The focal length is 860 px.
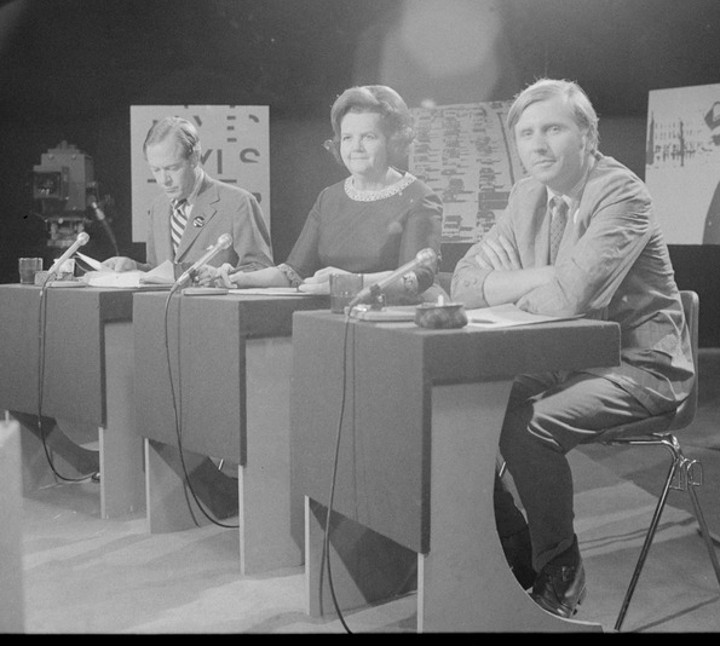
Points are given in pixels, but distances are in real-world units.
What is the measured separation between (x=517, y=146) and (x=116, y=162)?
105 centimetres

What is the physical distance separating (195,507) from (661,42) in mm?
1797

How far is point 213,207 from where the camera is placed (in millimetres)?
2308

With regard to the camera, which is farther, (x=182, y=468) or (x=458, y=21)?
(x=182, y=468)

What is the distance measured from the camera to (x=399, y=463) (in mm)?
2057

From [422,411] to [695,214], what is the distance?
0.87 meters

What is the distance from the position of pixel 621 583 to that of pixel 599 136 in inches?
44.9

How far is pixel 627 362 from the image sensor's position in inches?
86.2

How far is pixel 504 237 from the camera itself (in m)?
2.19

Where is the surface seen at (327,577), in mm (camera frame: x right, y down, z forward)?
(-85, 670, 2288)

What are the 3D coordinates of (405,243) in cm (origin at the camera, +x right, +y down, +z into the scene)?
(12, -21, 225)

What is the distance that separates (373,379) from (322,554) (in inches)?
20.7

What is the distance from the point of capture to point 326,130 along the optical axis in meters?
2.23

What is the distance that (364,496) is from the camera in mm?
2142

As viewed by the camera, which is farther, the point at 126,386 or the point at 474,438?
the point at 126,386

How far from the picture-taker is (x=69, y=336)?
244 cm

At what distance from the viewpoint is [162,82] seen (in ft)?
7.32

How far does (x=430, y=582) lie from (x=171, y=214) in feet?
3.82

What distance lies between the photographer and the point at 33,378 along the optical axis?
2.43 meters

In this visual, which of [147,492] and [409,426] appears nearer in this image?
[409,426]

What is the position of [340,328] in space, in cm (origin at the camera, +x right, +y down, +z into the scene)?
(-5, 1, 214)
